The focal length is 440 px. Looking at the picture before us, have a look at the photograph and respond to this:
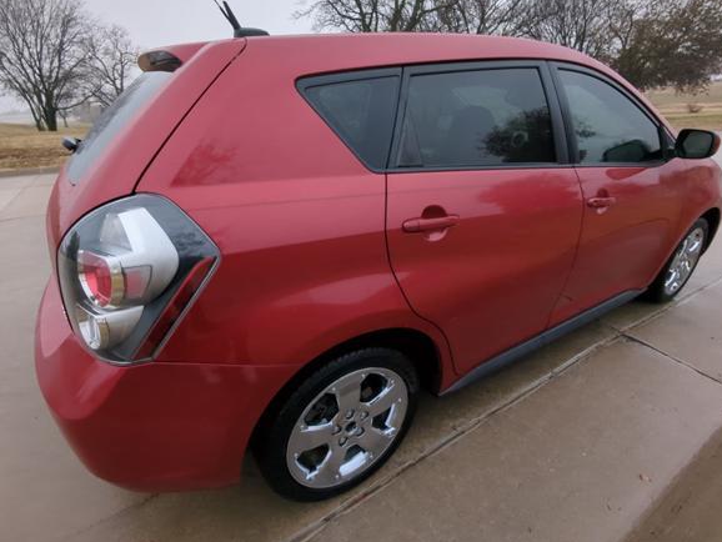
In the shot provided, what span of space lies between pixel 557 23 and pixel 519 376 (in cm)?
3157

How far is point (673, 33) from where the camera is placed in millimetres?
24602

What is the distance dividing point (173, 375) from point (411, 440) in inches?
48.5

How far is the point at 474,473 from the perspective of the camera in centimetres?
187

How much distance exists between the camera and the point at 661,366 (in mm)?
2582

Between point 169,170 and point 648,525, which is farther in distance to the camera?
point 648,525

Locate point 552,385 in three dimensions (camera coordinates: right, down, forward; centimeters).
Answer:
(104, 62, 240)

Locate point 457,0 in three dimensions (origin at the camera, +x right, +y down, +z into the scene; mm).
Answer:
(4894, -13706, 22113)

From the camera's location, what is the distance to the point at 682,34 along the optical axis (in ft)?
80.4

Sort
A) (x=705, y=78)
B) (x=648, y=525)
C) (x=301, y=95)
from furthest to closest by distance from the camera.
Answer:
(x=705, y=78) > (x=648, y=525) > (x=301, y=95)

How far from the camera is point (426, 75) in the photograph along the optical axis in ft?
5.26

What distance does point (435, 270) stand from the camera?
1.57 meters

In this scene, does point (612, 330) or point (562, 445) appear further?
point (612, 330)

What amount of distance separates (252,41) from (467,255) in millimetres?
1029

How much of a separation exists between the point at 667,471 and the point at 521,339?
2.59 ft

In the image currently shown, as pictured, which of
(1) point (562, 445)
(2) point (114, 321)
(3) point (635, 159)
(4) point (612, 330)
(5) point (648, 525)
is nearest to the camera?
(2) point (114, 321)

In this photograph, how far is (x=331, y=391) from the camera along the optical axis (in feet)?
5.01

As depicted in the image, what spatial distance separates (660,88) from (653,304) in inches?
1251

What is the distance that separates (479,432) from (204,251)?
1568 millimetres

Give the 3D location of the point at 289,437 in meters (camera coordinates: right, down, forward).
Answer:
(-0.24, 0.56, 1.49)

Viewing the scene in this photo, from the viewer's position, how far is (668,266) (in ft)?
10.0

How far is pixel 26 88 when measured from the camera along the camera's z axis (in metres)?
32.4

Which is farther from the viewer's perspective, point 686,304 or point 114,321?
point 686,304
